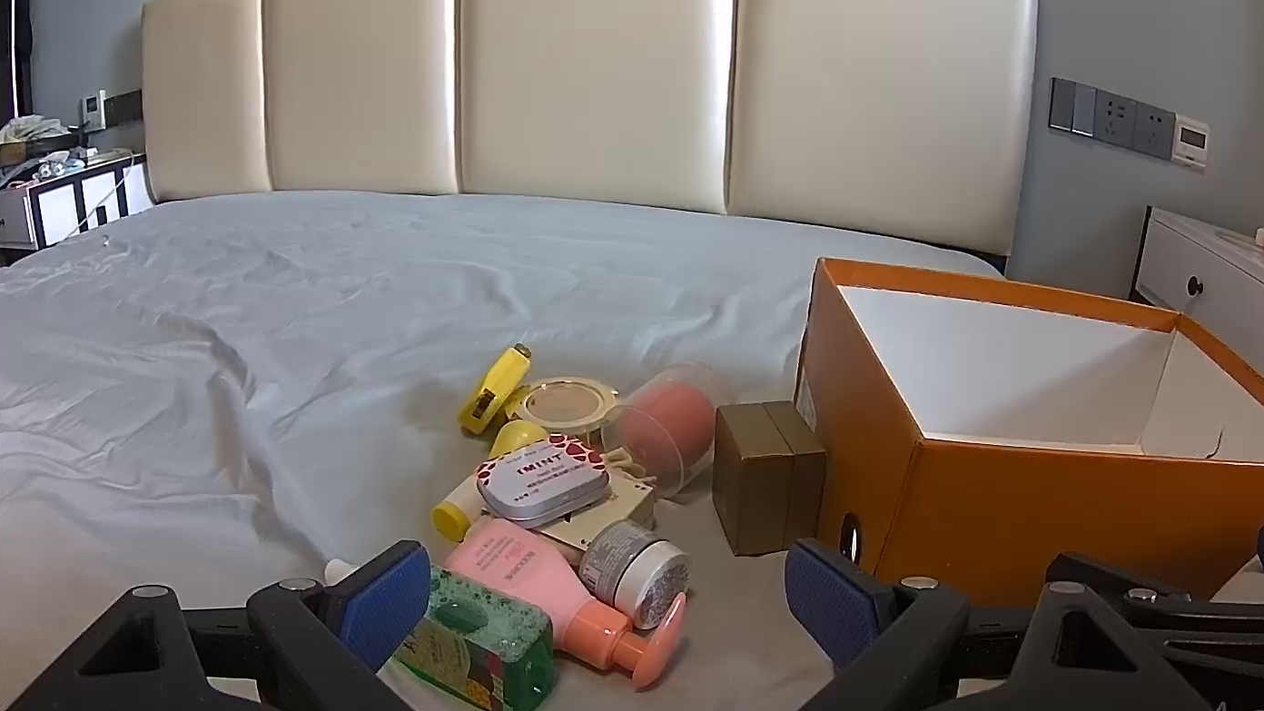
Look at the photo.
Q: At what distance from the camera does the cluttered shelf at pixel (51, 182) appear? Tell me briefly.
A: The depth of the cluttered shelf at pixel (51, 182) is 109.8cm.
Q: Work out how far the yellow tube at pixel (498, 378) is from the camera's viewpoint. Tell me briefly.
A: The yellow tube at pixel (498, 378) sits 40.6cm from the camera.
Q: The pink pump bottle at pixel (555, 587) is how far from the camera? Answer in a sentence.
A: From the viewpoint of this photo, the pink pump bottle at pixel (555, 587) is 26.4cm away.
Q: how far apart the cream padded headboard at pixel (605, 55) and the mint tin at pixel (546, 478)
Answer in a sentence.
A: The estimated distance from the mint tin at pixel (546, 478) to the cream padded headboard at pixel (605, 55) is 82.9cm.
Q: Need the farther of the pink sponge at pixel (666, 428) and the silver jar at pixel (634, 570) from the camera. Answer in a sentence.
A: Of the pink sponge at pixel (666, 428) and the silver jar at pixel (634, 570), the one with the larger depth is the pink sponge.
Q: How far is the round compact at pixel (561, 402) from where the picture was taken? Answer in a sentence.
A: Along the camera's viewing axis, the round compact at pixel (561, 402) is 41.1cm out.
